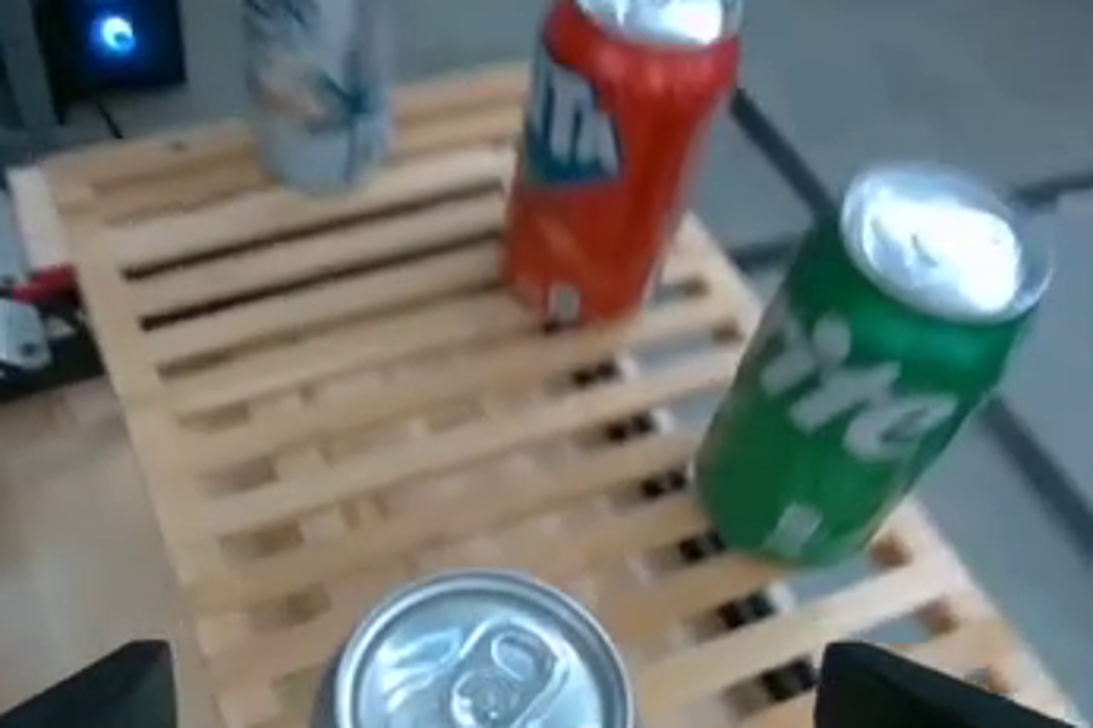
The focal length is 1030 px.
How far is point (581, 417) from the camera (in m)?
0.38
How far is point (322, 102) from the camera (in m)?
0.39
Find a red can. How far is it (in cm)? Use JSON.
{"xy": [640, 52], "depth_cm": 30.7}
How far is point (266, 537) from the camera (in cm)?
35.1
